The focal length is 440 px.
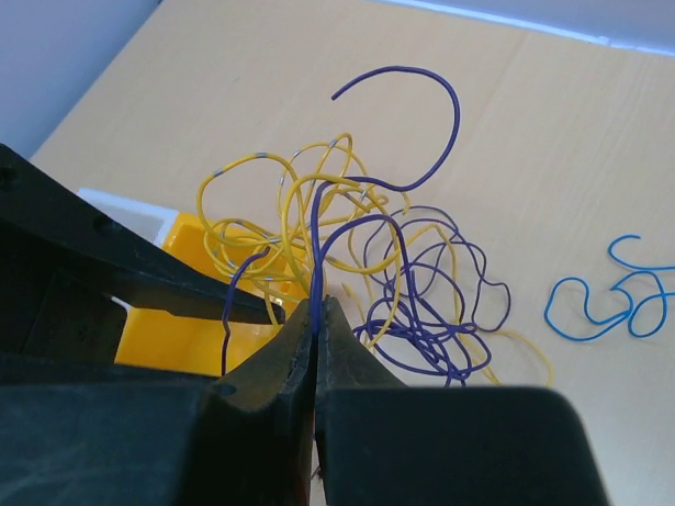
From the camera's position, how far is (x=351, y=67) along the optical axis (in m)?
0.48

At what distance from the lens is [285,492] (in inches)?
2.56

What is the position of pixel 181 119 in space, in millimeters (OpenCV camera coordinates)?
(-187, -161, 518)

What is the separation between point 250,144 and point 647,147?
370mm

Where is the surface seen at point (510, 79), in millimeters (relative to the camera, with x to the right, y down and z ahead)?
(167, -167, 416)

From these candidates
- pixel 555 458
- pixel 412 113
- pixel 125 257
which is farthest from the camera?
pixel 412 113

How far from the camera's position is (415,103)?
1.425 feet

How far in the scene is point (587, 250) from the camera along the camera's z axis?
1.102 feet

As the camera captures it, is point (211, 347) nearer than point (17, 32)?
Yes

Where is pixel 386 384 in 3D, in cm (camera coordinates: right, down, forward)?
(0.9, 2.4, 8.0)

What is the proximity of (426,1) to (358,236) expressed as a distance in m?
0.29

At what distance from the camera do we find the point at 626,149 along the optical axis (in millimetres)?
359

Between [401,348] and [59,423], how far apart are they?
326mm

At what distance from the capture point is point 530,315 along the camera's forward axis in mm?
329

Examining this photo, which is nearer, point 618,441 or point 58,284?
point 58,284

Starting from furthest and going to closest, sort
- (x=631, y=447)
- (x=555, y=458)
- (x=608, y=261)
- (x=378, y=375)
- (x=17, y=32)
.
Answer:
(x=17, y=32) > (x=608, y=261) > (x=631, y=447) > (x=378, y=375) > (x=555, y=458)

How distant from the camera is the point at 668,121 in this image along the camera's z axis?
0.36 metres

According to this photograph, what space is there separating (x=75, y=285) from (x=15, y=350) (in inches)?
1.27

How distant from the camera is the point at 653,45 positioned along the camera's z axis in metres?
0.39

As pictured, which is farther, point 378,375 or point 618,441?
point 618,441

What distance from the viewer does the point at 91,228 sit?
0.15 metres

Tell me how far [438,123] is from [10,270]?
1.211 ft

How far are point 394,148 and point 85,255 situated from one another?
0.32 meters
